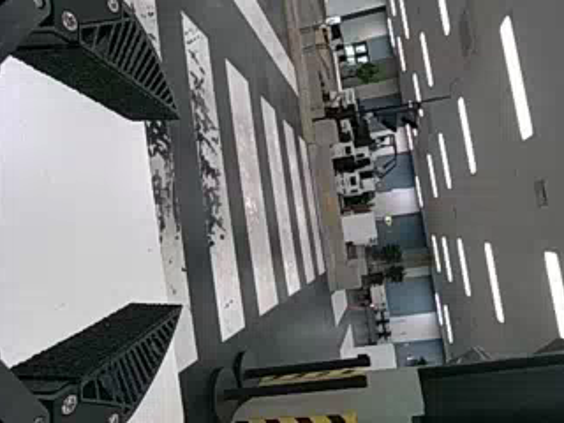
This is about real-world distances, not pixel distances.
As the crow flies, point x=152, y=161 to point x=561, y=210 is 11.2 ft.
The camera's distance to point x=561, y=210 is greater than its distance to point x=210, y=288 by 2.5 ft.
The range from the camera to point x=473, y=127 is 18.8 ft.
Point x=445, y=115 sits 24.5 ft from the camera.
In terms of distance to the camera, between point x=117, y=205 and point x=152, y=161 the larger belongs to point x=152, y=161.
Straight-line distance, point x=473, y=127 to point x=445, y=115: 6.2 ft.
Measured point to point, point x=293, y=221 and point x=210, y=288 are 8.1 ft apart.
